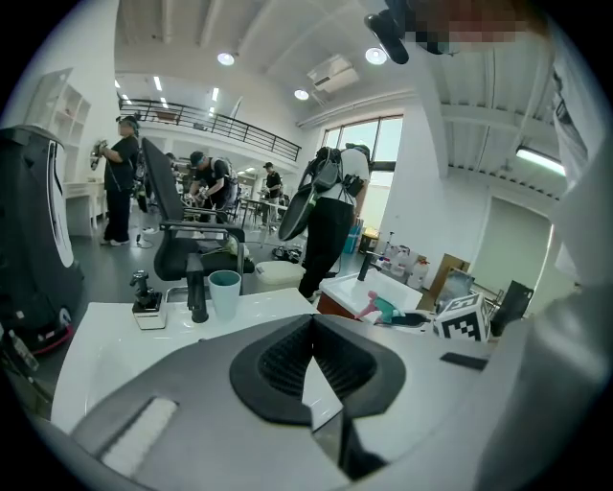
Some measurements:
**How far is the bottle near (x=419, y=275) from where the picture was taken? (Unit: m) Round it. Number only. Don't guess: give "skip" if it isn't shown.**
2.4

